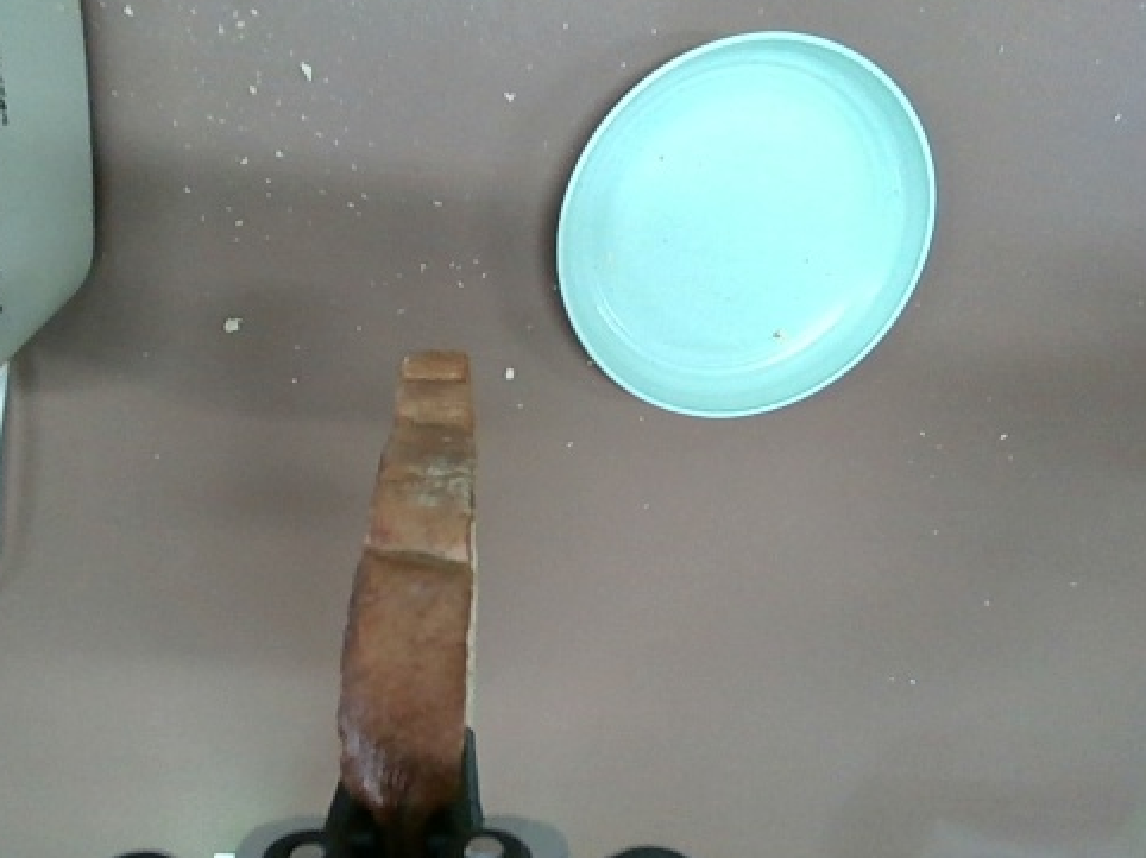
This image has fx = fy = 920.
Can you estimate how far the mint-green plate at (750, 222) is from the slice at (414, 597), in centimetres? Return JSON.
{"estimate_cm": 41.1}
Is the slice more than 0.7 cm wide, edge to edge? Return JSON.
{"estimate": true}
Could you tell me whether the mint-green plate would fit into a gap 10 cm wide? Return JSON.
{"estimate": false}
